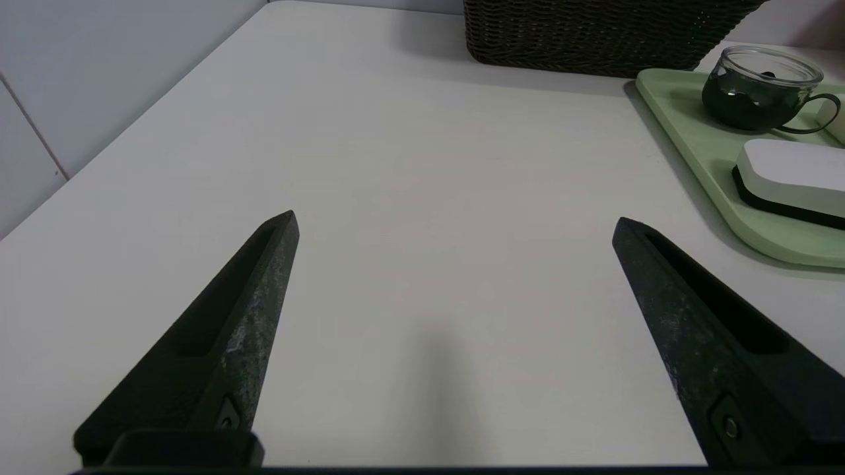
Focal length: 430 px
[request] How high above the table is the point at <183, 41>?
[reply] Its height is 2.4 cm.
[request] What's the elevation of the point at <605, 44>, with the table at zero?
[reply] It's 3.5 cm up.
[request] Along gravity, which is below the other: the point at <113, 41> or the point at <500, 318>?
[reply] It's the point at <500, 318>.
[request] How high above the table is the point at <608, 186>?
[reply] Its height is 0.0 cm.
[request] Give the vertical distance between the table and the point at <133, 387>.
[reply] Its height is 11.0 cm.
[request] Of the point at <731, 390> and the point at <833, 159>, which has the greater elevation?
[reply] It's the point at <731, 390>.
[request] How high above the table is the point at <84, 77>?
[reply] Its height is 4.5 cm.
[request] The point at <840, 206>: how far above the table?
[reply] It's 2.1 cm up.
